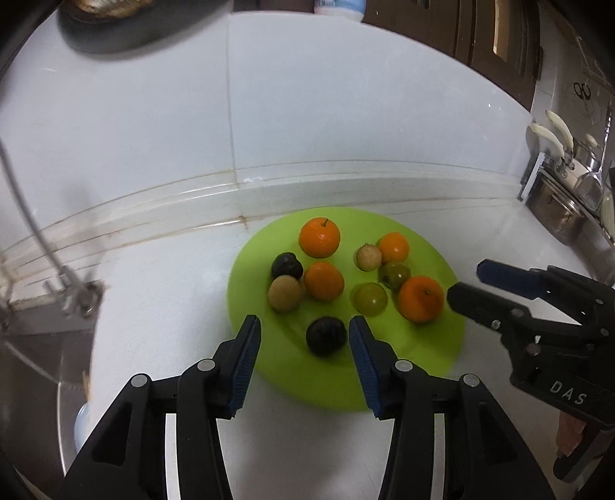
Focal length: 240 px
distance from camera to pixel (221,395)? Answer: 6.8 cm
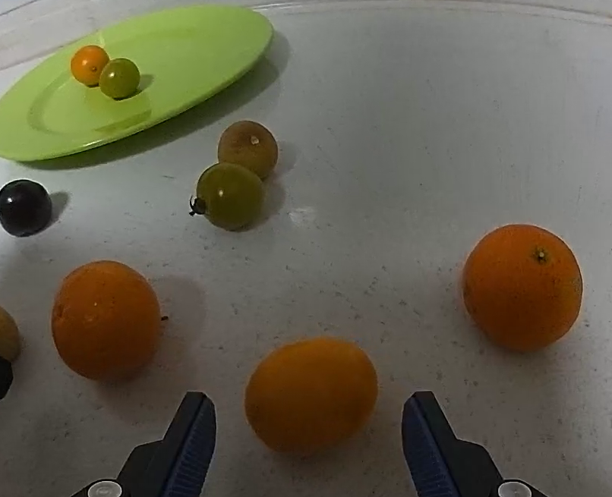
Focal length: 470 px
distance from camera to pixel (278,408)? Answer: 11.8 cm
